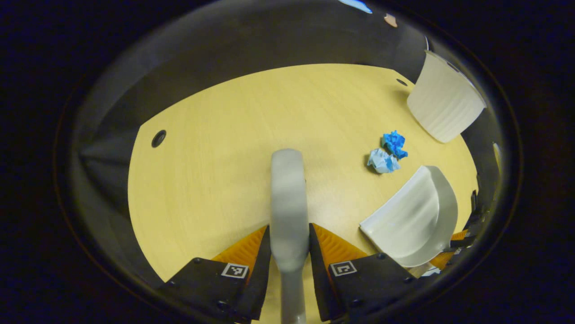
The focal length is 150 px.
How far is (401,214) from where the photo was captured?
6.75 inches

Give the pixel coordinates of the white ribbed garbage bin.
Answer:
[444, 105]

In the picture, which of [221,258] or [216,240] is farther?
[216,240]

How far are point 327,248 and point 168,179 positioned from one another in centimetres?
28.7

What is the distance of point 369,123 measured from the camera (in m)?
0.253

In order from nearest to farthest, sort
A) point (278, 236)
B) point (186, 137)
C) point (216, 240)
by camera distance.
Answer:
1. point (278, 236)
2. point (216, 240)
3. point (186, 137)

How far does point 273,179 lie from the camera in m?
0.140

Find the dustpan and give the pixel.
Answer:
(411, 223)

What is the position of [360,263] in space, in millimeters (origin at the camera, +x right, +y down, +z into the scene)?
(45, 69, 60)

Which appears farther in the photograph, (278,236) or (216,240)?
(216,240)

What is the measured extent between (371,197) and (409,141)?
190 millimetres

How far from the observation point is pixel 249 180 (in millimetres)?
207

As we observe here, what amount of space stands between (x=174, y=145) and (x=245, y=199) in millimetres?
213

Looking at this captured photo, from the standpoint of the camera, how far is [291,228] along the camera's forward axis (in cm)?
11.4

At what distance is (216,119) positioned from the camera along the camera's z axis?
26.0 cm

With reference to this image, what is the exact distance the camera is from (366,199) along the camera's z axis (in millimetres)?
194

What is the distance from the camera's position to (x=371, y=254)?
0.507 ft

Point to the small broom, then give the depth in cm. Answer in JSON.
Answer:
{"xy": [288, 198], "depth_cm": 13.0}

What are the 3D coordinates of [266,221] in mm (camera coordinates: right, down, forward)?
(-29, 89, 183)

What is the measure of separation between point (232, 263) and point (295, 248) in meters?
0.057

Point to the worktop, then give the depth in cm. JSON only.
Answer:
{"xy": [215, 179], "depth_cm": 20.7}
